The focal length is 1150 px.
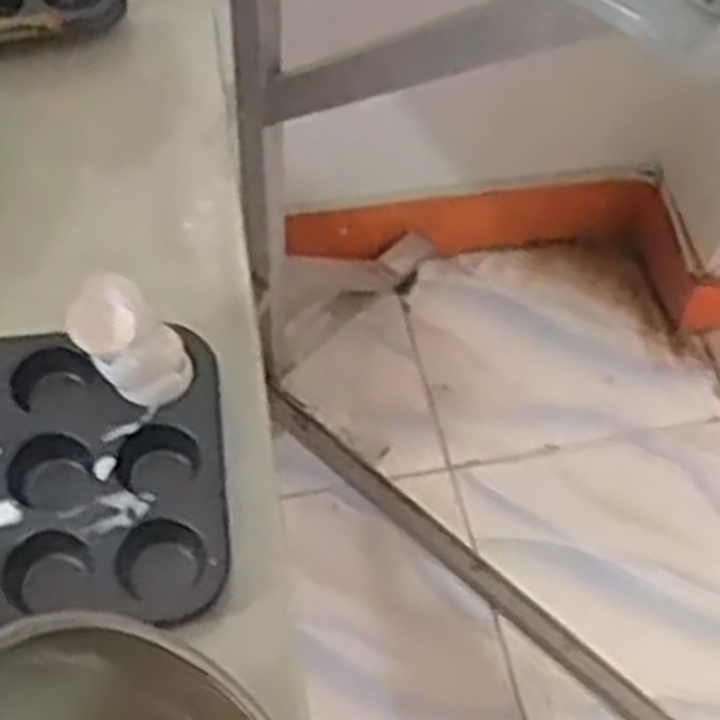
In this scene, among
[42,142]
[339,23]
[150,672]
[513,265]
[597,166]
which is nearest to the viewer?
[150,672]

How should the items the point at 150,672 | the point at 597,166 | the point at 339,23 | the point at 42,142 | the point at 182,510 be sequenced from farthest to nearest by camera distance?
the point at 597,166, the point at 339,23, the point at 42,142, the point at 182,510, the point at 150,672

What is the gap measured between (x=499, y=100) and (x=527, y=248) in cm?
30.5

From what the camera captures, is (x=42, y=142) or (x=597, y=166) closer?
(x=42, y=142)

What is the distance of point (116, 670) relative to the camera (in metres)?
0.510

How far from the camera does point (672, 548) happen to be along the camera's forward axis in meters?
1.414

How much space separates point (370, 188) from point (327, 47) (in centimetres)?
31.6

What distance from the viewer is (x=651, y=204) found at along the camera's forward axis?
1.507m

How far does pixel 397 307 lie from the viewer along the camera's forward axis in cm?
158.4

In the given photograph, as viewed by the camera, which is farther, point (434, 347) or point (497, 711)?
point (434, 347)

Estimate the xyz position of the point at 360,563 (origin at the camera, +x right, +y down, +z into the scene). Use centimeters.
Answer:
(0.1, 24.6, 140.7)

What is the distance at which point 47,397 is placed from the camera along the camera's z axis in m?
0.682

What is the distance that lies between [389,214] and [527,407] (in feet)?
1.059

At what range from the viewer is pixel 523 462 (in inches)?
57.83

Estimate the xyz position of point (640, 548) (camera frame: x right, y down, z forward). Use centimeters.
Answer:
(34.1, 22.9, 141.3)

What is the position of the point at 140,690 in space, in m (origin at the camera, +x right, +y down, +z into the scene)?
(-0.098, 0.147, 0.515)

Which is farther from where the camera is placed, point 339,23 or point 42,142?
point 339,23

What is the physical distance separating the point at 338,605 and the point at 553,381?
0.419 meters

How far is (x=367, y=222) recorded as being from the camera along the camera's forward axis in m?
1.577

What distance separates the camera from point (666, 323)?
1.590 m

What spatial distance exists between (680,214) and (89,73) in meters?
0.864

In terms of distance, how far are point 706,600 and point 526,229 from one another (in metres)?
0.539

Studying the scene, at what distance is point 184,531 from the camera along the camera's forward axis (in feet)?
2.086
